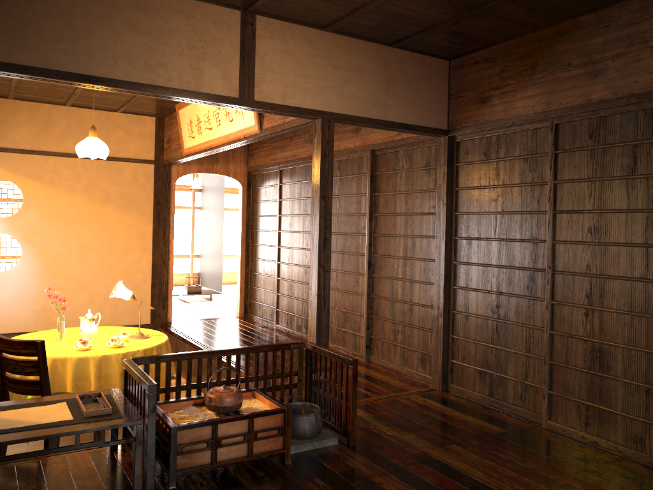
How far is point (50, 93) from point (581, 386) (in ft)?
18.6

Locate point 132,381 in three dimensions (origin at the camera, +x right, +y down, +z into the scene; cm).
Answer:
(-102, 81, 299)

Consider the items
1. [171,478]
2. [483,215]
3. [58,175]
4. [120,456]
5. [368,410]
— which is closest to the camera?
[171,478]

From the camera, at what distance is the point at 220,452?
9.23 feet

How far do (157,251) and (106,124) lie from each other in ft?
5.43

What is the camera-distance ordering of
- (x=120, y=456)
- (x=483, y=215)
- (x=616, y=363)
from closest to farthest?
(x=120, y=456) → (x=616, y=363) → (x=483, y=215)

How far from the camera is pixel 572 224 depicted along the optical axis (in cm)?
351

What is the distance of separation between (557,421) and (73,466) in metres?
2.84

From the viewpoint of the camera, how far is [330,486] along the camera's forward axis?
275 cm

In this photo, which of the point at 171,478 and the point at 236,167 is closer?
the point at 171,478

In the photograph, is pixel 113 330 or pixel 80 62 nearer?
pixel 80 62

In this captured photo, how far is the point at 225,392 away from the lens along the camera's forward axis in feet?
9.74

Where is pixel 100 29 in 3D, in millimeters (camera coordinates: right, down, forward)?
(-1237, -1092, 3093)

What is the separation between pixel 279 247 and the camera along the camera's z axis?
271 inches

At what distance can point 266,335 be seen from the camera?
6537mm

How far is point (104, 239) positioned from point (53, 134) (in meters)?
1.34

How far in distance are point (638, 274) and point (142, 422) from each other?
8.95 feet

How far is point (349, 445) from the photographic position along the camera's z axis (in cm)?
327

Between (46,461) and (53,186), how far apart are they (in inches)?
168

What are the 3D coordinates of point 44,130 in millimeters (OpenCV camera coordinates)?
(-3215, -1118, 6441)

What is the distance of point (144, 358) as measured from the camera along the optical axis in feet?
10.5

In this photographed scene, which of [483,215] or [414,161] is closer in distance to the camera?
[483,215]

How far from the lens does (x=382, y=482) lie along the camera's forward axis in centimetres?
280
